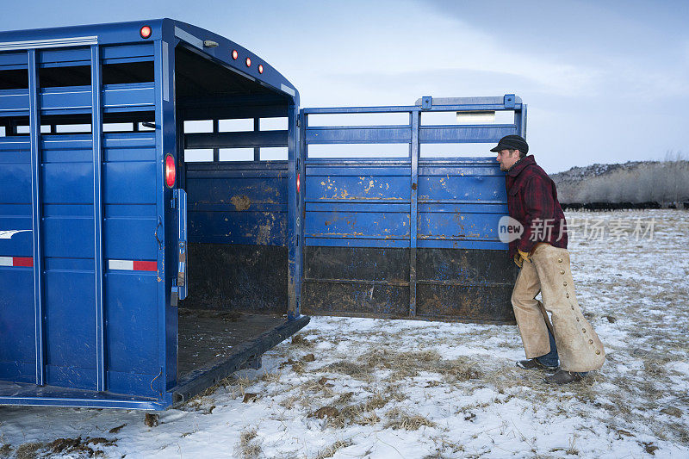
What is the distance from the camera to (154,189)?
10.7 feet

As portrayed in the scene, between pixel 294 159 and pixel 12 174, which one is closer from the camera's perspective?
pixel 12 174

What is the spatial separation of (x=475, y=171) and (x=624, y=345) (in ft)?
9.49

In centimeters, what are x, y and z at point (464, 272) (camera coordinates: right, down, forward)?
(146, 52, 588)

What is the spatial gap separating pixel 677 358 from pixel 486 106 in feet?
11.9

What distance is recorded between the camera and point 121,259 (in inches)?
133

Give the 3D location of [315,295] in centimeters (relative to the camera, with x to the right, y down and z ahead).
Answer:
(-37, 86, 624)

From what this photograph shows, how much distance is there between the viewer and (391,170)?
595 centimetres

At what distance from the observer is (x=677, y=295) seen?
898 centimetres

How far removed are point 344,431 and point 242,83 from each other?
3.75 metres

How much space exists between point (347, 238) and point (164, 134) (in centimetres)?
325

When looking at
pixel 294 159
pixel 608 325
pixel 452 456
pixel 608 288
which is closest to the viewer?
pixel 452 456

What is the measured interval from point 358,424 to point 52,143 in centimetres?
309

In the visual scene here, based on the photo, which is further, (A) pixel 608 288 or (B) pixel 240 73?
(A) pixel 608 288

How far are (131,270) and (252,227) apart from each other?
2.77m

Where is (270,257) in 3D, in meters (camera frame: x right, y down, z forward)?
(-0.93, 0.35, 6.08)

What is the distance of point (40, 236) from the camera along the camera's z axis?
3.47 m

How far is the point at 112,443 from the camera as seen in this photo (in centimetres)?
346

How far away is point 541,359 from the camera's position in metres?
5.10

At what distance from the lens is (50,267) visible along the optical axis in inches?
139

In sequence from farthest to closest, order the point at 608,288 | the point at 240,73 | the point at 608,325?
the point at 608,288, the point at 608,325, the point at 240,73

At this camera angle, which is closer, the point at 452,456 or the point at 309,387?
the point at 452,456

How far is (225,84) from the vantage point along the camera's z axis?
17.9 feet
